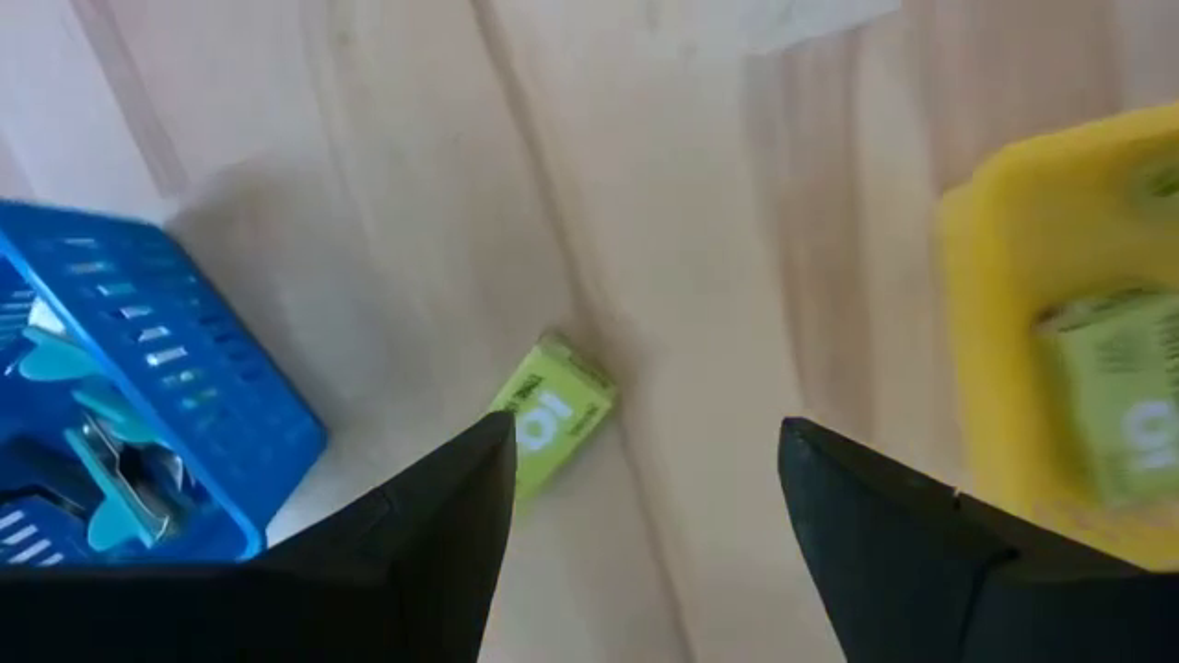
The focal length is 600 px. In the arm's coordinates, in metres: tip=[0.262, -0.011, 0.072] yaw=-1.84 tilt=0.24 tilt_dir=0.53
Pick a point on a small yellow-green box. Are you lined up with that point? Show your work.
Small yellow-green box: at (1115, 398)
Where the gripper would land: (674, 341)
Error right in the image: about 0.127 m
Error up in the image: about -0.010 m
Image right, in the arm's axes = (cos(yaw), sin(yaw)) = (cos(-1.84), sin(-1.84)) = (-0.266, -0.964)
Image up, in the arm's axes = (-sin(yaw), cos(yaw)) = (0.964, -0.266)
Move = error right * image right + error up * image up = 0.127 * (-0.266, -0.964) + (-0.010) * (0.964, -0.266) = (-0.043, -0.120) m
Goal = tip + move = (0.262, -0.011) + (-0.043, -0.120) = (0.219, -0.131) m
Length of the move = sqrt((-0.043)^2 + (-0.120)^2) = 0.127 m
Lined up (within 0.02 m)? 0.127 >= 0.02, so no
